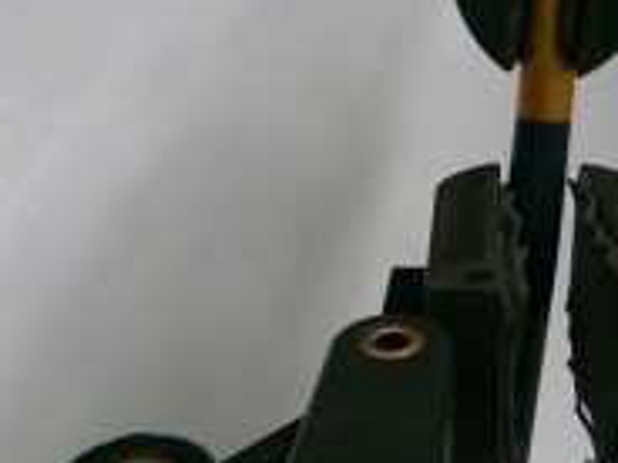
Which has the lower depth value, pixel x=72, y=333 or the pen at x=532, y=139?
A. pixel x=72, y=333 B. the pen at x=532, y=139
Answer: B
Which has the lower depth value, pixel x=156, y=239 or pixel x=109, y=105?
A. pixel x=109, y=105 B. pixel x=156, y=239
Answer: B
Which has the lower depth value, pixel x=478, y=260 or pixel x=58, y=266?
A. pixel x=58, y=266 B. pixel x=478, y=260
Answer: B
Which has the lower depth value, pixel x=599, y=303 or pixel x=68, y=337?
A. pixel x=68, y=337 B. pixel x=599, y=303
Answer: B
